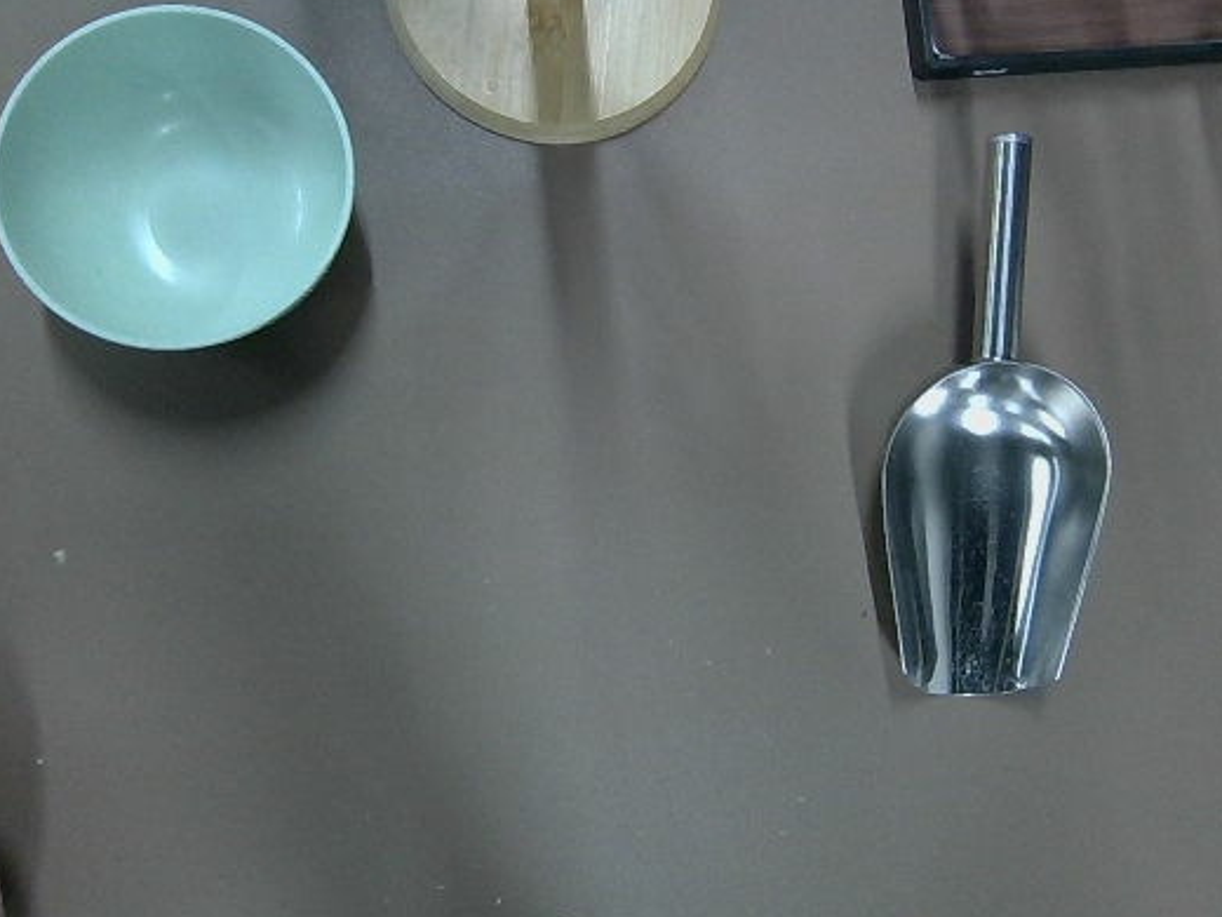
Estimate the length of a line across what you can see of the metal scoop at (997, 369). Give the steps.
Actual size ≈ 23.3 cm
Endpoints: (997, 137), (997, 692)
Size in the image = 692 - 137 = 555 px
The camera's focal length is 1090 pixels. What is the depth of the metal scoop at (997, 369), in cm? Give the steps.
Distance = focal length × actual size / size in the image = 1090 × 23.3 / 555 = 45.8 cm
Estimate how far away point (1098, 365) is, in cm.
49.8
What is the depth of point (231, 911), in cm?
43.8
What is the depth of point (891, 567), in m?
0.46
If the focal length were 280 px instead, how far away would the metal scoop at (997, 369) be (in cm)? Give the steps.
Distance = focal length × actual size / size in the image = 280 × 23.3 / 555 = 11.8 cm
